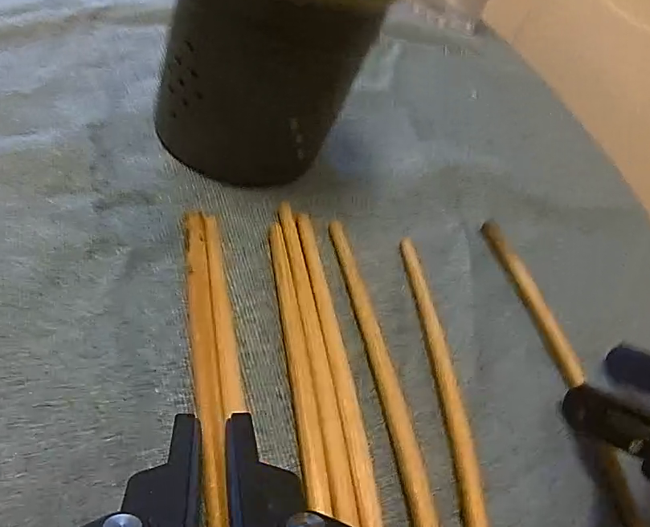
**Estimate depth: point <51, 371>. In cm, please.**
12.3

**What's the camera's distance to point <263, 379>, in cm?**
14.8

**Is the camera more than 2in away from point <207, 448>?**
yes

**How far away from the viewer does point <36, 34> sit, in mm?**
215

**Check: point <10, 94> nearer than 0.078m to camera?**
no

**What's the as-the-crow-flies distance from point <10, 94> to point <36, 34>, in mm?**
60

